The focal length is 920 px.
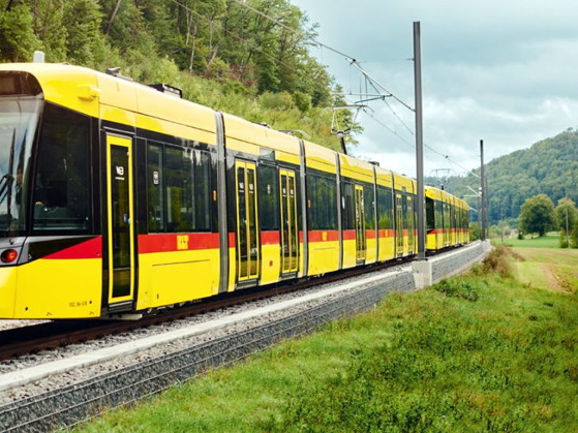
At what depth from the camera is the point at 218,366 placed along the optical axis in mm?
11501

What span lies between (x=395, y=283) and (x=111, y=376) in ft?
48.9

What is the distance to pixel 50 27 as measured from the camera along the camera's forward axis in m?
55.9

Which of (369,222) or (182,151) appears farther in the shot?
(369,222)

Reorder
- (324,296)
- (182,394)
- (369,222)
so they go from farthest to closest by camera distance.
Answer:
1. (369,222)
2. (324,296)
3. (182,394)

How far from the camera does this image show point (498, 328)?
18567 millimetres

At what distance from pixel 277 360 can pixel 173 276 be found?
3.14 m

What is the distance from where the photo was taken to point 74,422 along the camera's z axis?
324 inches

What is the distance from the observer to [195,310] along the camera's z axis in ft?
57.7

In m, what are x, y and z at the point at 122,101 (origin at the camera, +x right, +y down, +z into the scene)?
(-2.47, -1.71, 13.52)

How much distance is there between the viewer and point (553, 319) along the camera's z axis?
22.9m

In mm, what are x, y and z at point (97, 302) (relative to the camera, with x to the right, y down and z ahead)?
(-2594, 1165, 12358)

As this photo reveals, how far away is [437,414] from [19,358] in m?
5.35

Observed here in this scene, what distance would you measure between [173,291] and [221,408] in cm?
578

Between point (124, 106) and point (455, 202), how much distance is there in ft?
166

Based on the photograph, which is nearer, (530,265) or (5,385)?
(5,385)

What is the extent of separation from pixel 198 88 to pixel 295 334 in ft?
166

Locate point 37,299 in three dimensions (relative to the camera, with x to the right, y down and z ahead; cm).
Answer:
(-314, 103, 1134)

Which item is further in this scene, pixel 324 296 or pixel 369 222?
pixel 369 222

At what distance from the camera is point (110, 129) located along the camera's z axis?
42.7 ft

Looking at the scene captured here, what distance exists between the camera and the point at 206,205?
1666cm

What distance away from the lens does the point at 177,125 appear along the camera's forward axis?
15.5 meters

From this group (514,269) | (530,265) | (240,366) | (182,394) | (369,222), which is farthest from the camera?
(530,265)
